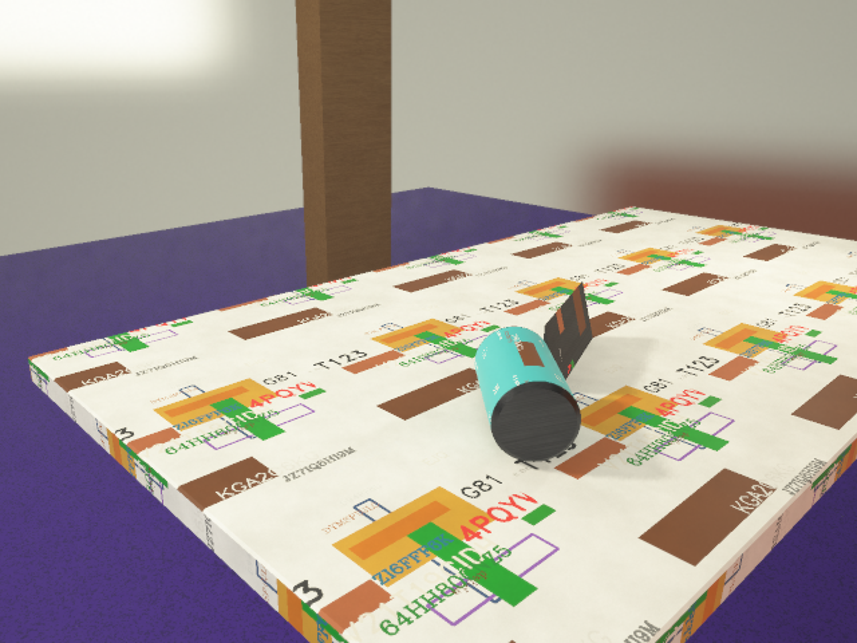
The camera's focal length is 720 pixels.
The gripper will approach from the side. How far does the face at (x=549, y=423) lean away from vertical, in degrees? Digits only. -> 0
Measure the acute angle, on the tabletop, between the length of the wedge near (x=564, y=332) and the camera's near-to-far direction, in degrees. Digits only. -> 23
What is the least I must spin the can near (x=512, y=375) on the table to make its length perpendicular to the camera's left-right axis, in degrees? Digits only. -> 3
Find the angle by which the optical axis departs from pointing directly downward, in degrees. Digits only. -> 70
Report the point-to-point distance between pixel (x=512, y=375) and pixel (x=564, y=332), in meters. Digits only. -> 0.173
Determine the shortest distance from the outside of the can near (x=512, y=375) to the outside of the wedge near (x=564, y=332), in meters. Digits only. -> 0.008
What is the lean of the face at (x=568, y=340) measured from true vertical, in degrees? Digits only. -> 15
